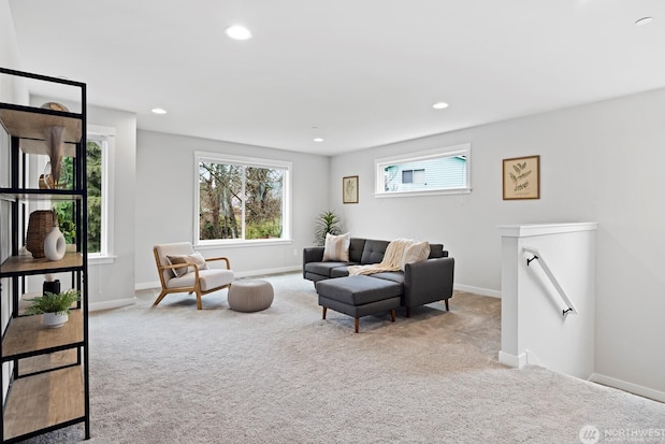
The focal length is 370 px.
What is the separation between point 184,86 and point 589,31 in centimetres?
360

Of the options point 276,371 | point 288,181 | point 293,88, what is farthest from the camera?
point 288,181

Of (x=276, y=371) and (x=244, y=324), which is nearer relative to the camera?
(x=276, y=371)

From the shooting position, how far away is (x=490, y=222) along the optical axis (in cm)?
537

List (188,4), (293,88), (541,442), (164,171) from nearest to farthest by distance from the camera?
(541,442) → (188,4) → (293,88) → (164,171)

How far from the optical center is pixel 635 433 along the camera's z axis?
6.73 feet

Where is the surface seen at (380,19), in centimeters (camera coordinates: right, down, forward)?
(33, -138, 250)

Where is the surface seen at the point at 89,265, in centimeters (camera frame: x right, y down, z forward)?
(-293, 52, 445)

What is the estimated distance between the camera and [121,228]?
4.69m

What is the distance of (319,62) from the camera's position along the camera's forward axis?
3.20m

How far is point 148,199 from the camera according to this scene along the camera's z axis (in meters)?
5.83

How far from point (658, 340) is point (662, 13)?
3249 millimetres

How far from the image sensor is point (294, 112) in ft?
15.6

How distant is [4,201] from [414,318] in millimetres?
3712

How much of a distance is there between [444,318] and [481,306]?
838mm

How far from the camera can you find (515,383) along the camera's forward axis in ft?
8.66

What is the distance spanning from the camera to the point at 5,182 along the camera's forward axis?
2.26 meters

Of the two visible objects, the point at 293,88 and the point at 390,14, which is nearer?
the point at 390,14

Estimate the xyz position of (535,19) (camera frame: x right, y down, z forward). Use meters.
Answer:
(1.38, -1.38, 2.49)

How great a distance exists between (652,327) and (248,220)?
6.11 m

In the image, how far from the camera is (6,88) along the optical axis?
2.27 m

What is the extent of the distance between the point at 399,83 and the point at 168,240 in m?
4.45

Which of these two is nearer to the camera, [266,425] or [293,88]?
[266,425]
